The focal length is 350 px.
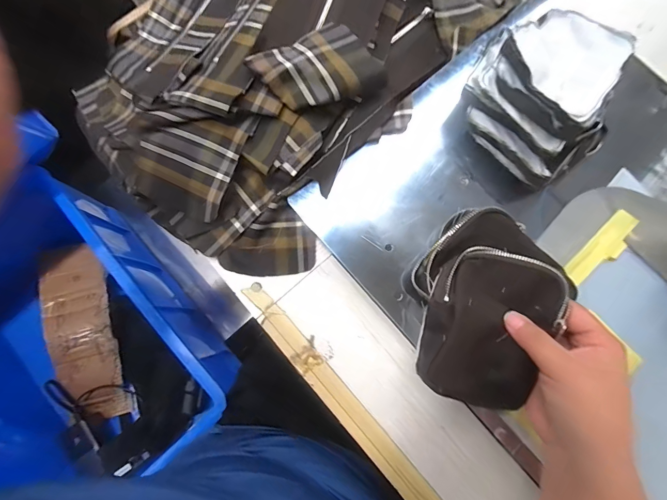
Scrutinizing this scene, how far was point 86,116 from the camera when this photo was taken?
1.467ft

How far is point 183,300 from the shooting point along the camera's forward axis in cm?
73.9

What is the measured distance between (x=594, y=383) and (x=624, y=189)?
25.7cm

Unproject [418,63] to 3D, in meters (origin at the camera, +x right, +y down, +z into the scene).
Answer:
(0.105, -0.231, 0.434)

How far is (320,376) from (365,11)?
1.357ft

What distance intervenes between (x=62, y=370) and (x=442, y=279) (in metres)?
0.753

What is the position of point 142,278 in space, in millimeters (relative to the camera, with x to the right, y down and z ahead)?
(-362, 54, 666)

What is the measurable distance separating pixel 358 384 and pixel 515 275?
19.9 centimetres

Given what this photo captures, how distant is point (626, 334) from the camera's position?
0.409 metres

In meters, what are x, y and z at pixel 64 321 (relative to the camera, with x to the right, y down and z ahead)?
(-0.521, 0.138, 0.678)

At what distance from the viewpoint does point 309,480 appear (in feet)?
1.252

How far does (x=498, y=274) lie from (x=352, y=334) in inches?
6.61

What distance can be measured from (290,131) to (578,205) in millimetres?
340

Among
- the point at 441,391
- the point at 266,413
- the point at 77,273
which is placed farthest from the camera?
the point at 77,273

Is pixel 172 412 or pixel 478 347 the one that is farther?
pixel 172 412

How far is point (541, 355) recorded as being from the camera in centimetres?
29.2

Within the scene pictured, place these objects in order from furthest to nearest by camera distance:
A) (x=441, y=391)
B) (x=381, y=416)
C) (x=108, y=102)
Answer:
(x=108, y=102) → (x=381, y=416) → (x=441, y=391)

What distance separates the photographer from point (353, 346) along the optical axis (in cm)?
39.6

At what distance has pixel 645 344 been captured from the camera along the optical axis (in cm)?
40.3

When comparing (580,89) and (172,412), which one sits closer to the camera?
(580,89)

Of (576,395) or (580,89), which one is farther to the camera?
(580,89)

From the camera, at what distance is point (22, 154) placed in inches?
21.75

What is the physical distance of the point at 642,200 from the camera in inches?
15.96
